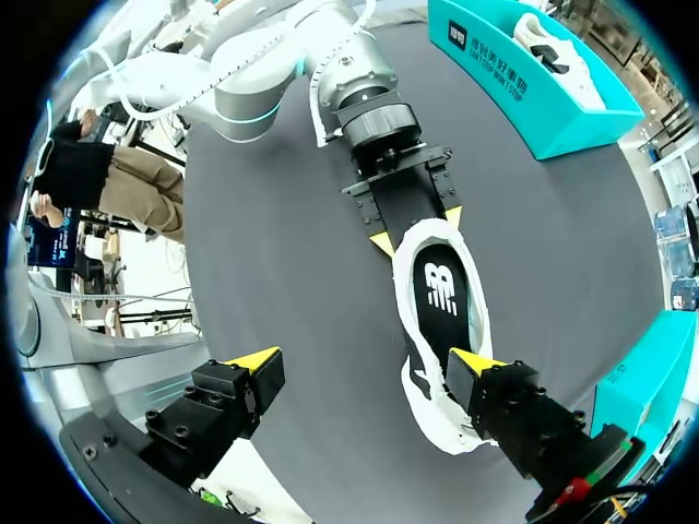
- What's the range from the camera to the spot at (260, 218)?
- Estimated at 13.1 inches.
- What's the z-distance of the spot at (331, 378) from the camera?
- Roughly 11.7 inches.
- Estimate the true distance between the spot at (331, 378) and the spot at (534, 305).
- 11.8 inches
- what is distance of the spot at (534, 305) to the camera
- 9.8 inches or so.
